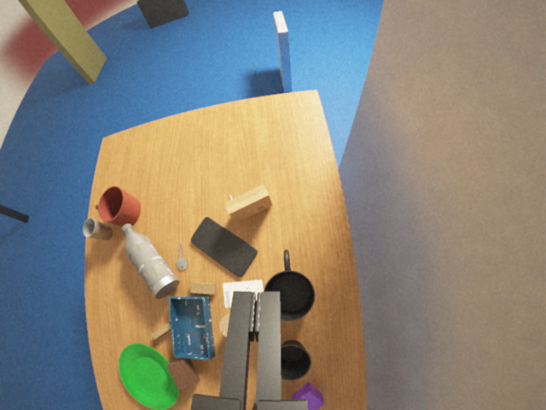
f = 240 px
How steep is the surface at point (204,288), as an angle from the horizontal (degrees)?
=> 1
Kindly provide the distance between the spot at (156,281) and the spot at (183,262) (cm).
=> 9
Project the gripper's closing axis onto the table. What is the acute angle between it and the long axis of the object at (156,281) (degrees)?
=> 44
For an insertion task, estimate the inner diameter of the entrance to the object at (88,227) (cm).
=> 5
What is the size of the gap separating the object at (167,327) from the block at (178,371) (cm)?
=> 7
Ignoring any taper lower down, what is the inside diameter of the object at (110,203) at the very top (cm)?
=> 9
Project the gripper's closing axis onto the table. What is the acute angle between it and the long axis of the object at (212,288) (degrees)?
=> 1
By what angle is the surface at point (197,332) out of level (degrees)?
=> 0
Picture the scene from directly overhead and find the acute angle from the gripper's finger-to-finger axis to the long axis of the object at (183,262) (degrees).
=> 79
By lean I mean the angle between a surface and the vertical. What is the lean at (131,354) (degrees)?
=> 66
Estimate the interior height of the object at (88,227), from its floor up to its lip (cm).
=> 7
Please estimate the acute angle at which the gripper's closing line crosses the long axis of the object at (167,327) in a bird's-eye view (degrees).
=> 38
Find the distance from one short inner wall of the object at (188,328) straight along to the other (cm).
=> 13
